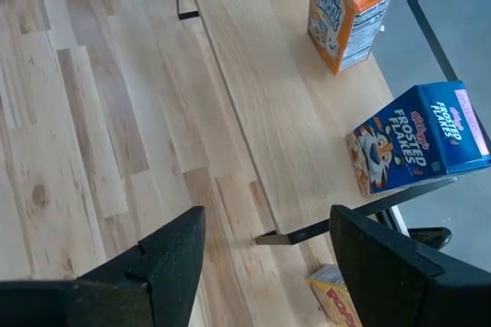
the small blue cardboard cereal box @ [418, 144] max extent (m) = 0.12
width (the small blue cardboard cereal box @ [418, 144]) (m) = 0.07
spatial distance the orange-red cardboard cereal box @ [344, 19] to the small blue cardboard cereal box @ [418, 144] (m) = 0.14
